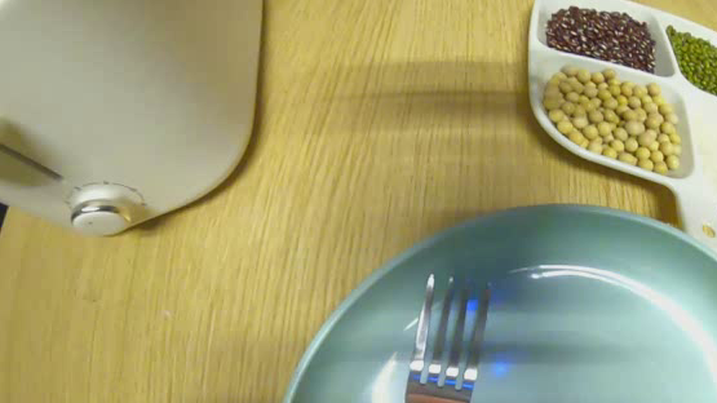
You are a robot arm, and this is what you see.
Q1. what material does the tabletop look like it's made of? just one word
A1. wood

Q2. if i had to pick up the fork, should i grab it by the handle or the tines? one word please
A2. handle

Q3. Distance, the white toaster at (x=109, y=80) to the pale green plate at (x=677, y=353), in cm?
A3. 23.7cm

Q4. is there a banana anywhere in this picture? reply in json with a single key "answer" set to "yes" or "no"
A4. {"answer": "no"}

